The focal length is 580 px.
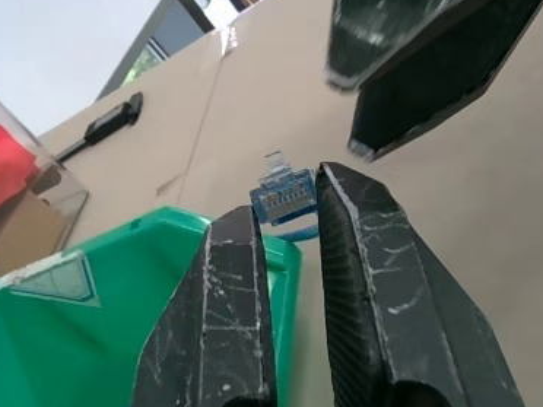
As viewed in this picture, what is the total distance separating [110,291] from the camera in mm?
274

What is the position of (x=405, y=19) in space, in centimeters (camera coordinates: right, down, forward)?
(1.9, -2.6, 8.1)

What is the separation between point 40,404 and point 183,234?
13.2cm

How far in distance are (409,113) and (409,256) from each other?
0.06 metres

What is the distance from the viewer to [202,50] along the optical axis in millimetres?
628

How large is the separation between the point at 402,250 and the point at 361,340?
0.01 meters

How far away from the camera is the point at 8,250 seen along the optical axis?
1.472 ft

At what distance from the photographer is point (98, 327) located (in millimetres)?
292

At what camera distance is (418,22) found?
0.260ft

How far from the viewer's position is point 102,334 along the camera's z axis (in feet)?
0.97

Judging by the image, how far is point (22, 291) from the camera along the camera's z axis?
0.29 meters

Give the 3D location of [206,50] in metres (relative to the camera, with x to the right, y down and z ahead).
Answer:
(-0.071, -0.167, 0.617)

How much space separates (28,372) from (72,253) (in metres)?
0.08

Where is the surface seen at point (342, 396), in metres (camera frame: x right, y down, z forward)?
(0.009, 0.024, 0.073)

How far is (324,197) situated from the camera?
9.3cm

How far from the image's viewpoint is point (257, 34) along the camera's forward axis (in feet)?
1.81

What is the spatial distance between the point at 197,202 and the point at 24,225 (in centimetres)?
17.2
